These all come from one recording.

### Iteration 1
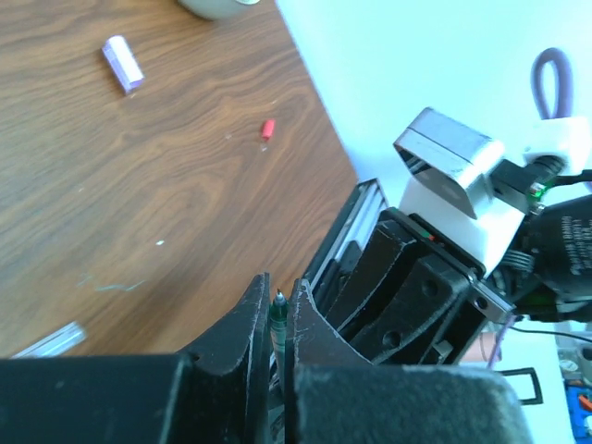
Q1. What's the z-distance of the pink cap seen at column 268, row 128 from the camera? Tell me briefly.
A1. Close to 48.6 centimetres.

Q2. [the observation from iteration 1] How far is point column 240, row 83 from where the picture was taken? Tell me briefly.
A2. Around 46.7 centimetres.


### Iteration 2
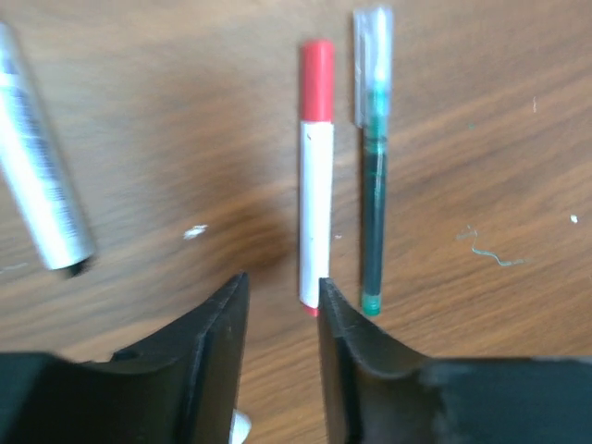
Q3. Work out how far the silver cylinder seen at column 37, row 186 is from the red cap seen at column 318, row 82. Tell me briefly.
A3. Somewhere around 11.2 centimetres.

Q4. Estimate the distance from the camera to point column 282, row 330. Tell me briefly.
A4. The camera is 18.9 centimetres from point column 282, row 330.

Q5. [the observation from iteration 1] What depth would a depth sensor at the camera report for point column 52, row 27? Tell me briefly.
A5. I'd estimate 28.6 centimetres.


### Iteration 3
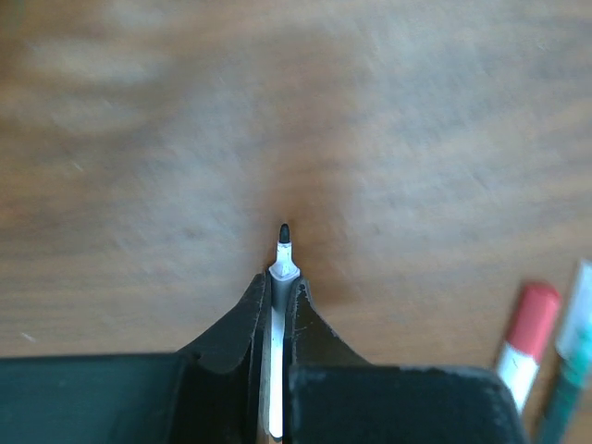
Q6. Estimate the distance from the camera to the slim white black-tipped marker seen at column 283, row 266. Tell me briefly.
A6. Roughly 14.2 centimetres from the viewpoint.

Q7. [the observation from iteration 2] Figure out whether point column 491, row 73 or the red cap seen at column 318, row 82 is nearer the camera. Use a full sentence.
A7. The red cap seen at column 318, row 82 is closer to the camera.

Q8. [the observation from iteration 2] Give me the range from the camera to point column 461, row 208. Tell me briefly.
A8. 18.8 centimetres from the camera.

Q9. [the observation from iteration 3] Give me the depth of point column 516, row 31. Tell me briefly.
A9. Looks like 11.7 centimetres.

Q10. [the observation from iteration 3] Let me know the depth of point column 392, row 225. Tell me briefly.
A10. Estimated at 14.4 centimetres.

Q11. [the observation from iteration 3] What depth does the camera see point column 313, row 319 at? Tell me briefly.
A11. Roughly 9.7 centimetres from the viewpoint.

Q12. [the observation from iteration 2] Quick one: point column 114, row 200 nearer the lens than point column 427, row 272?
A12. yes

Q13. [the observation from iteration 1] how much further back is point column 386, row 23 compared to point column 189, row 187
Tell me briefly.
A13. 23.6 centimetres, approximately.

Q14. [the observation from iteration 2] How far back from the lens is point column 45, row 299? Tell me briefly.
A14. Maybe 15.4 centimetres.

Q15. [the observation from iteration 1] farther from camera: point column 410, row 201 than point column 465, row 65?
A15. no

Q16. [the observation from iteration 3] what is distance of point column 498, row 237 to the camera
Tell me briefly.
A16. 14.4 centimetres, roughly.

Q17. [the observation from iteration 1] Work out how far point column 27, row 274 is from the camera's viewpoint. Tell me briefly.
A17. Approximately 23.9 centimetres.

